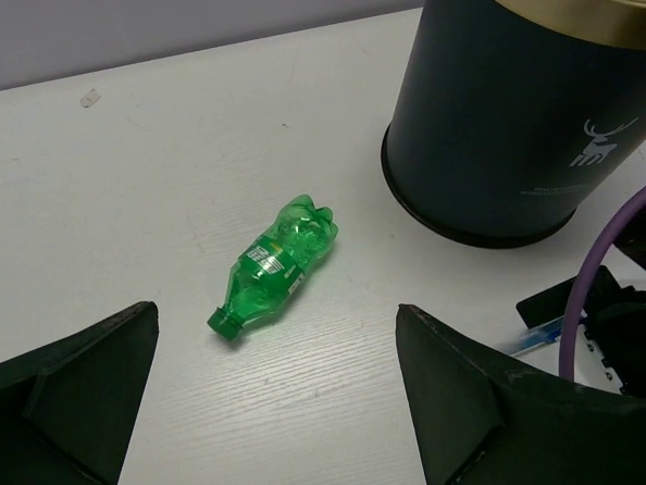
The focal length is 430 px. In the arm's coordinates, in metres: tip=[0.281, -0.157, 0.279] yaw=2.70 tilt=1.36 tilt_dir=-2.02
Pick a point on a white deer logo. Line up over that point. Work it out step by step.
White deer logo: at (598, 141)
Spot straight below the gripper: (280, 418)
Error right in the image ~ 0.236 m
Error up in the image ~ 0.174 m
Image right, in the arm's axes = (cos(yaw), sin(yaw)) = (cos(2.70), sin(2.70)) = (-0.904, 0.427)
Image up, in the arm's axes = (-sin(yaw), cos(yaw)) = (-0.427, -0.904)
Move = error right * image right + error up * image up = 0.236 * (-0.904, 0.427) + 0.174 * (-0.427, -0.904) = (-0.288, -0.057) m
Goal = tip + move = (0.281, -0.157) + (-0.288, -0.057) = (-0.007, -0.214) m
Distance to move = sqrt((-0.288)**2 + (-0.057)**2) = 0.294 m
Lined up before moving (within 0.02 m)? 0.294 >= 0.02, so no
